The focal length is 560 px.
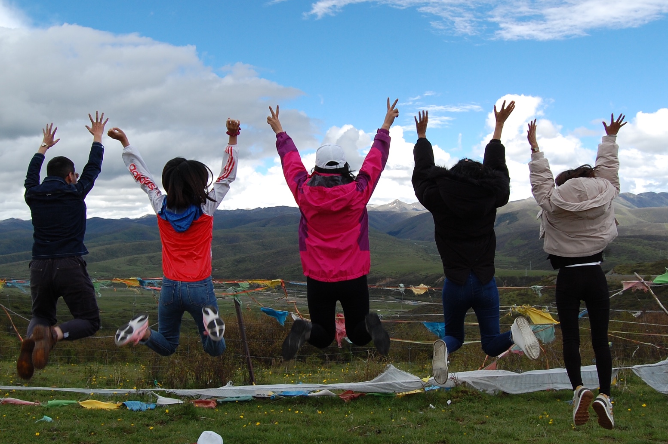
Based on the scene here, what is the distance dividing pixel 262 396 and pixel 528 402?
478cm

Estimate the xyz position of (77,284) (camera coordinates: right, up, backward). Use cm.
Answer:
(-252, -61, -550)

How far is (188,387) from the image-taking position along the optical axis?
1061 cm

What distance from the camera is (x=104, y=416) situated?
8584 millimetres

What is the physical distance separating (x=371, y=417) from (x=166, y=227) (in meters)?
5.10

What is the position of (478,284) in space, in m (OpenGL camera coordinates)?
(1.41, -0.61, -5.44)

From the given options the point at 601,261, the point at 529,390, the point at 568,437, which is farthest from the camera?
the point at 529,390

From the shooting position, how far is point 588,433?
7.88 meters

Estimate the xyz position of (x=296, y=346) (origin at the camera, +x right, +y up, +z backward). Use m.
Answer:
(-0.35, -1.16, -5.22)

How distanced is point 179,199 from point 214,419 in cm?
456

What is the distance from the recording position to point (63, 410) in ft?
29.1

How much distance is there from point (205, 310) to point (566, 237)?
11.4 ft

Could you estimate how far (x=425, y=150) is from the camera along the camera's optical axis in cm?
569

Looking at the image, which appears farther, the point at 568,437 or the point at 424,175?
the point at 568,437

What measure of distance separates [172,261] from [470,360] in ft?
31.6

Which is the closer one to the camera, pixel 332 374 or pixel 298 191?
pixel 298 191

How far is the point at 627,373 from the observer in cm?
1178

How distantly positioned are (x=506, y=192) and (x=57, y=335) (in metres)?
4.52

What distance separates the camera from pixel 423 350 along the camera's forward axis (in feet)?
60.7

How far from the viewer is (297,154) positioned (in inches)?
216

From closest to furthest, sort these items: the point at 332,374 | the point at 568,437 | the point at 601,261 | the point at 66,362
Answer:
the point at 601,261
the point at 568,437
the point at 332,374
the point at 66,362

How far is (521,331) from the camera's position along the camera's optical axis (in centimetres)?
539

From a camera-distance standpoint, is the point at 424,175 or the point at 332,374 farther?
the point at 332,374
